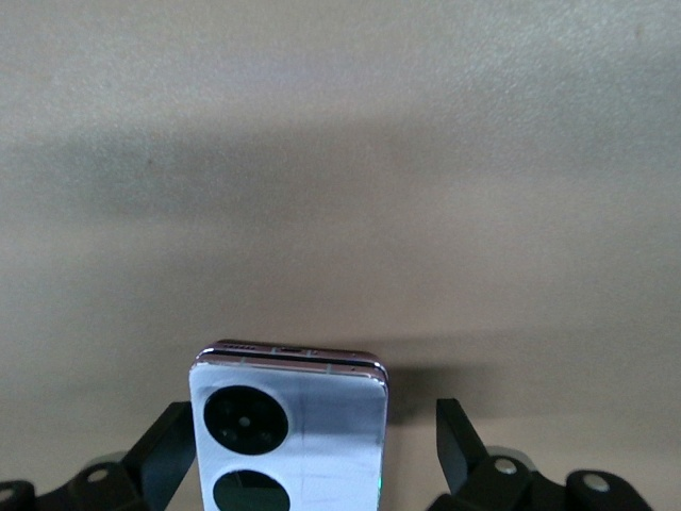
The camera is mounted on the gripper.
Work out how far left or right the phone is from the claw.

0.8 centimetres to the left

